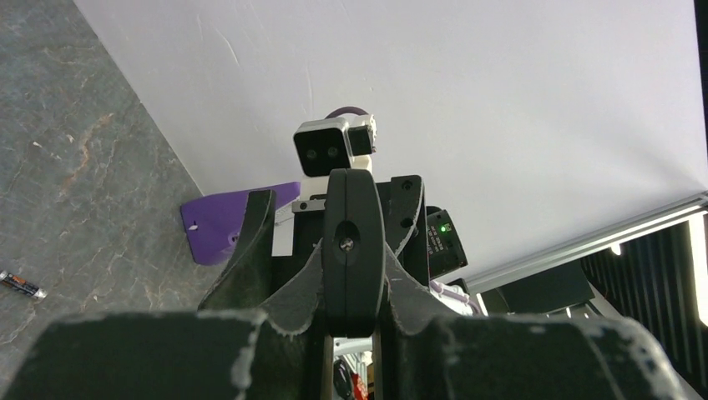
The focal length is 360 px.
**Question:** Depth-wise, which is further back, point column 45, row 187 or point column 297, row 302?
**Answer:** point column 45, row 187

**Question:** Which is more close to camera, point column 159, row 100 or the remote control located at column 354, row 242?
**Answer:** the remote control located at column 354, row 242

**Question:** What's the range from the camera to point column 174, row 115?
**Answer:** 67.4 cm

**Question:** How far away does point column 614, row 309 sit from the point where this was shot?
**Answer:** 424.8 cm

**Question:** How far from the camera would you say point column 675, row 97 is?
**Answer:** 67.1 cm

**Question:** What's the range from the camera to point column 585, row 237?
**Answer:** 77.4 cm

